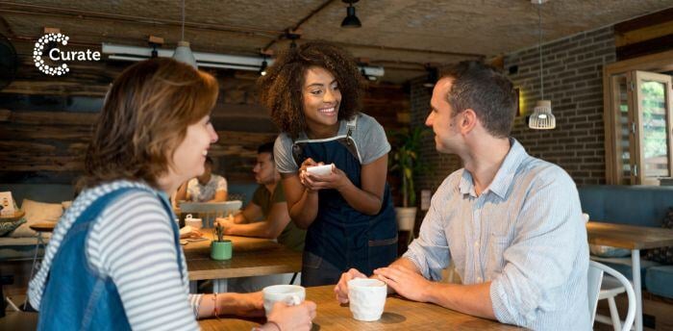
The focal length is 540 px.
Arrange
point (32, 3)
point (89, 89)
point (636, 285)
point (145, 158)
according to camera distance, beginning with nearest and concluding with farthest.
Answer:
point (145, 158) → point (636, 285) → point (32, 3) → point (89, 89)

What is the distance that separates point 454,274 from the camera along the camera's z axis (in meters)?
4.09

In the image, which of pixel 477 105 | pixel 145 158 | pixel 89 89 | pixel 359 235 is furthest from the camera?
pixel 89 89

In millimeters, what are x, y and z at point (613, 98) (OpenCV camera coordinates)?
(2992, -721, 5801)

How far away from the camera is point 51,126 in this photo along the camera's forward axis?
716cm

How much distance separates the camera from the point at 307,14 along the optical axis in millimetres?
5496

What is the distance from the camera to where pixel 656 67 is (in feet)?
18.2

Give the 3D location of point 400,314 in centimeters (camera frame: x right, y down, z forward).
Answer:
(16, 38, 136)

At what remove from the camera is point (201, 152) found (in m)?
1.05

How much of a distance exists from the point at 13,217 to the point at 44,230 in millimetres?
371

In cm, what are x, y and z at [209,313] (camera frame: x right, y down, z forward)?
(-32, 37, 135)

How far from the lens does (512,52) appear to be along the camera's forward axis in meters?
7.21

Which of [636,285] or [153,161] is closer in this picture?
[153,161]

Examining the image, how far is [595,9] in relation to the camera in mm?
5324

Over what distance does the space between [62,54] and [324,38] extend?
3457 millimetres

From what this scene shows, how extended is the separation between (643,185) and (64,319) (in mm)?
5942

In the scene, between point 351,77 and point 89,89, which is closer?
point 351,77

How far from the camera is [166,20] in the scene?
5.69m

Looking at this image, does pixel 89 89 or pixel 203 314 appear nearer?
pixel 203 314

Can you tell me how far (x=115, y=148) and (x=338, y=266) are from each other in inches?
54.8

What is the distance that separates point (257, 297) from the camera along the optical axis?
1.36 metres

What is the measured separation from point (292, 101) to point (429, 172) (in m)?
6.85

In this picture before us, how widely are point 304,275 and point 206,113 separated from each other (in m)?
1.39
